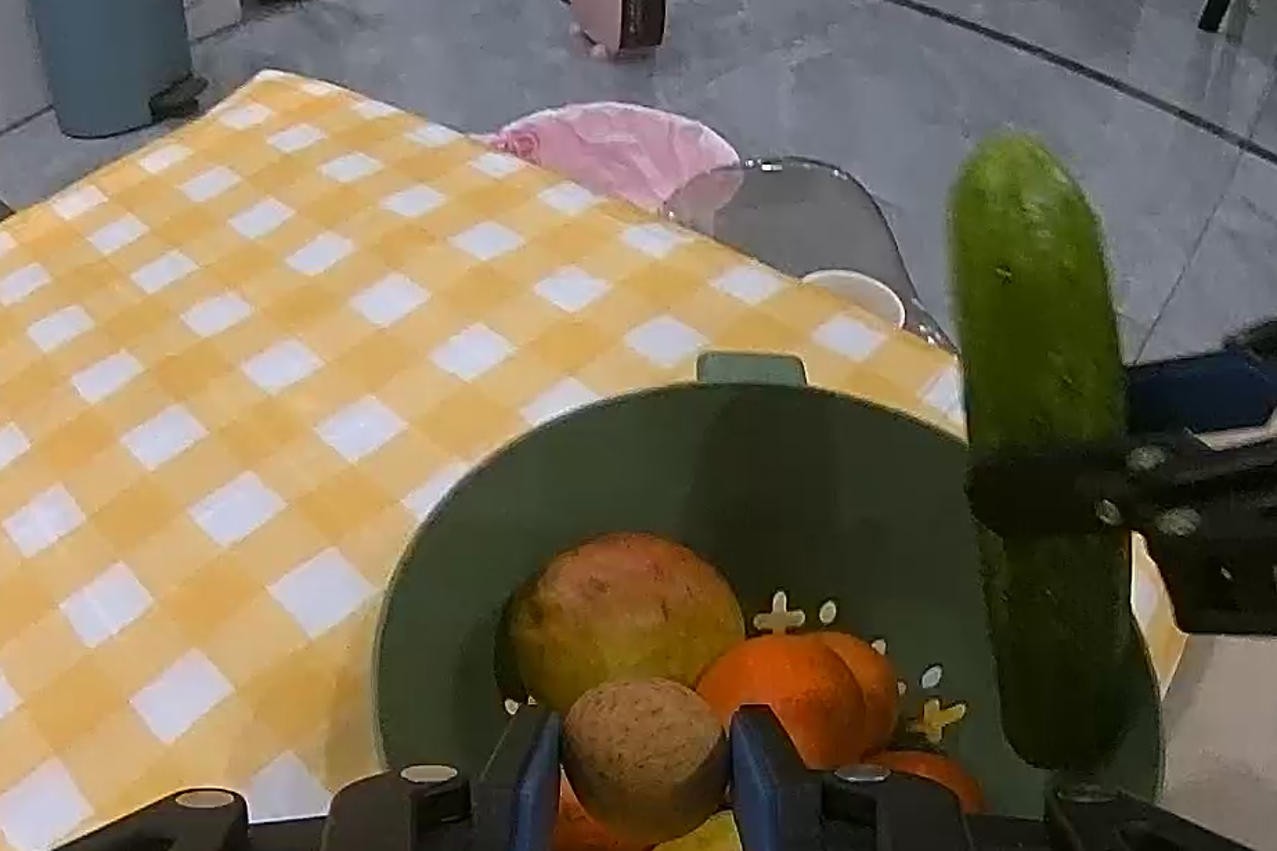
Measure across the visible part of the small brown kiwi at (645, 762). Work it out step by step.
Physical span ≈ 2.5 cm
Edge pixels: (641, 680), (650, 845)
Span in pixels = √((650 - 641)² + (845 - 680)²) = 165 px
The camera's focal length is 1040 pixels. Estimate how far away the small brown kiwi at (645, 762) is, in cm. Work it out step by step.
Distance from the camera = focal length × physical span / span in pixels = 1040 × 2.5 / 165 = 15.8 cm
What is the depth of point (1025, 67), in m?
1.77
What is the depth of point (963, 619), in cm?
31.5
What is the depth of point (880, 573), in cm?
32.8
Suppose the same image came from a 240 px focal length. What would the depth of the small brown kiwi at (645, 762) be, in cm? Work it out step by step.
Distance from the camera = focal length × physical span / span in pixels = 240 × 2.5 / 165 = 3.6 cm
